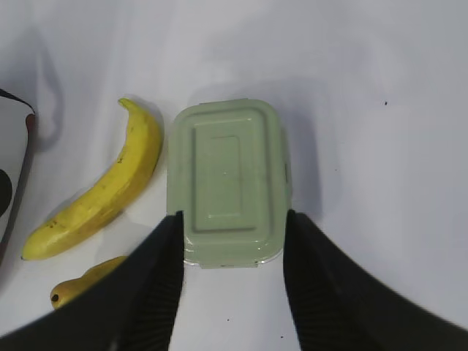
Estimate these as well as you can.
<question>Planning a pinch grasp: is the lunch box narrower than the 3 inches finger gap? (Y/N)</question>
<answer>N</answer>
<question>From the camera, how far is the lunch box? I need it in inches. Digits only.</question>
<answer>12.0</answer>
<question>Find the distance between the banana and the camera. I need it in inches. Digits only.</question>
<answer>13.6</answer>
